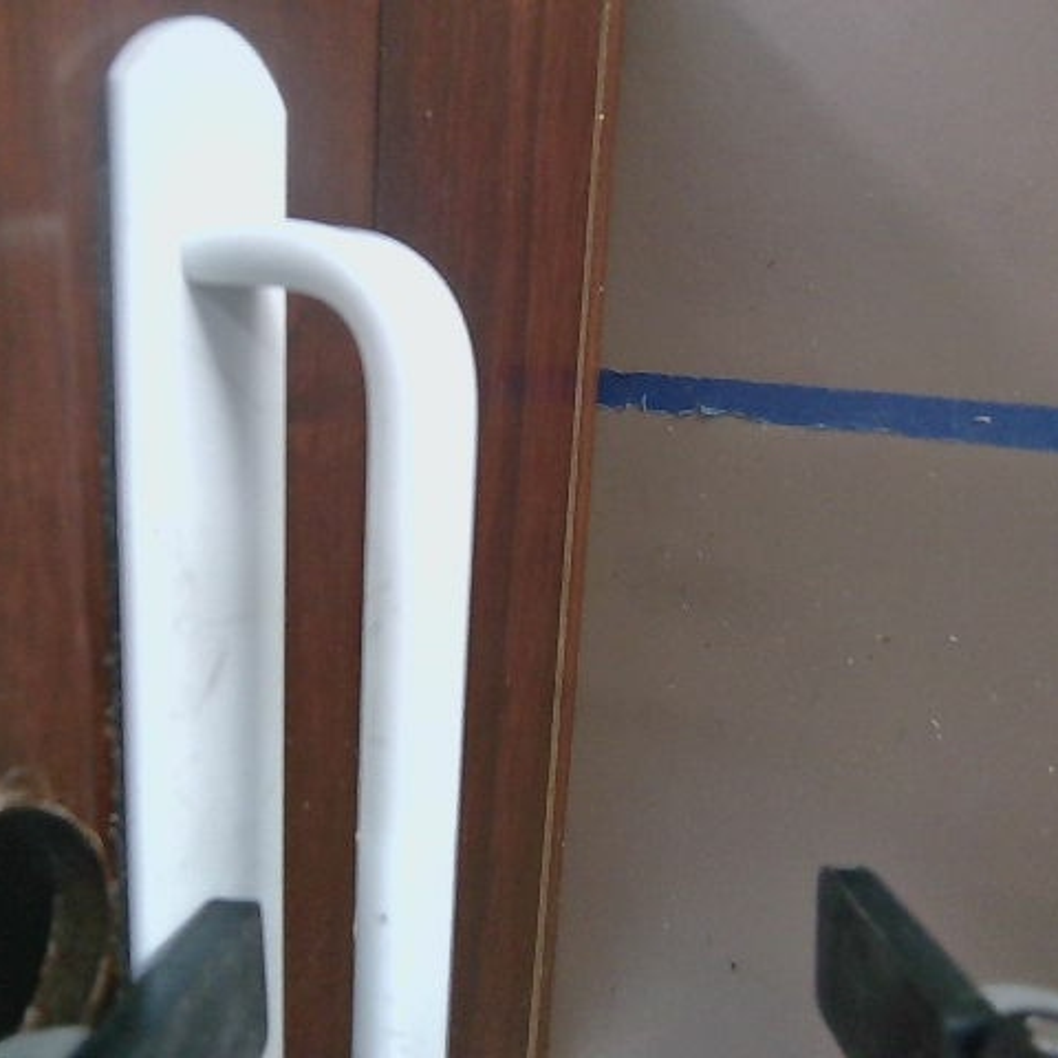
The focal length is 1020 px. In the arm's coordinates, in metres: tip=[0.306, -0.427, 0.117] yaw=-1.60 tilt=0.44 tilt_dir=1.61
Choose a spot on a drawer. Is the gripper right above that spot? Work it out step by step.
Drawer: pixel (486, 199)
Going straight down, the gripper lands at: (530, 901)
Gap right in the image ≈ -0.024 m
Gap up in the image ≈ 0.116 m
Image right, in the arm's axes = (cos(yaw), sin(yaw)) = (cos(-1.60), sin(-1.60)) = (-0.029, -1.000)
Image up, in the arm's axes = (-sin(yaw), cos(yaw)) = (1.000, -0.029)
Move = gap right × image right + gap up × image up = -0.024 × (-0.029, -1.000) + 0.116 × (1.000, -0.029) = (0.117, 0.021) m
Target = tip + move = (0.306, -0.427) + (0.117, 0.021) = (0.423, -0.406) m
Length of the move = √(0.117² + 0.021²) = 0.119 m
Lined up (within 0.02 m)? 0.119 ≥ 0.02, so no
